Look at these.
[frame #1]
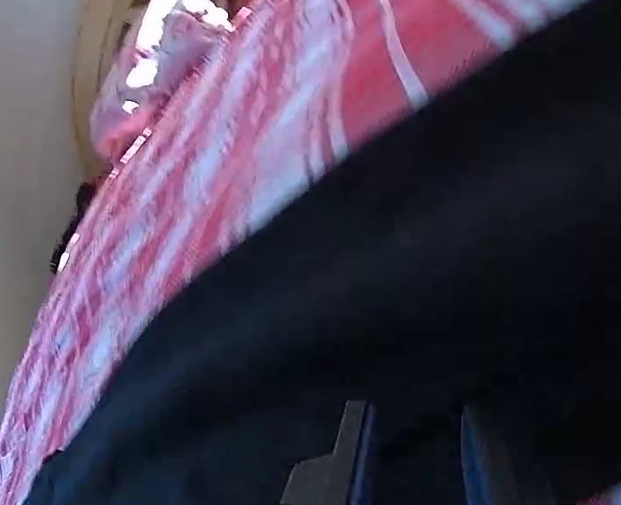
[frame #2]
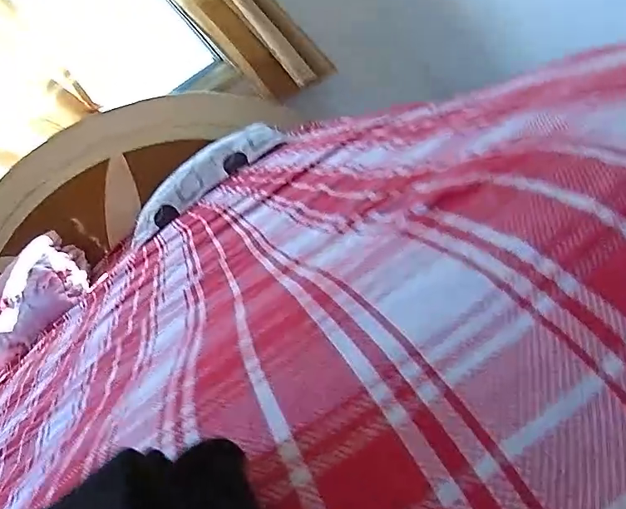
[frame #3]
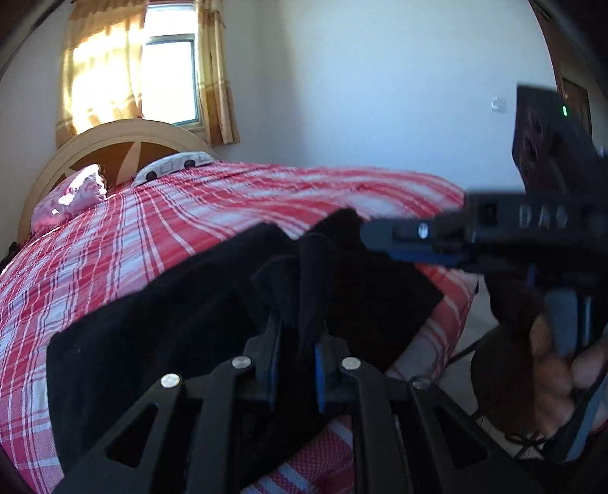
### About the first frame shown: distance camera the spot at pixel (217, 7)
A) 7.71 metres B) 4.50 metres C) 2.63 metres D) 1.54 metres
D

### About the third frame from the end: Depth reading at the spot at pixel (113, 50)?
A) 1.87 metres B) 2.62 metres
A

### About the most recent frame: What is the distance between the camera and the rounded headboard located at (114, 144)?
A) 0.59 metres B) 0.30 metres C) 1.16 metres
C

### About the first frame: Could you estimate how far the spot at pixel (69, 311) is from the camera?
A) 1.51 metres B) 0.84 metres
B

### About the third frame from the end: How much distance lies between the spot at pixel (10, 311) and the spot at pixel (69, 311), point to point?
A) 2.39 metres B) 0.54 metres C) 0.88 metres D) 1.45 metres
D

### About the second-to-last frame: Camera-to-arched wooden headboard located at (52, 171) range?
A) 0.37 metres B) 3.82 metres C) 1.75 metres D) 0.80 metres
C

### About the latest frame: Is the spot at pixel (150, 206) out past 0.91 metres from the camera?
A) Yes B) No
B

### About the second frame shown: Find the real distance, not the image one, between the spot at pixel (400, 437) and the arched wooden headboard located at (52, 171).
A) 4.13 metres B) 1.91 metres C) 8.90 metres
B

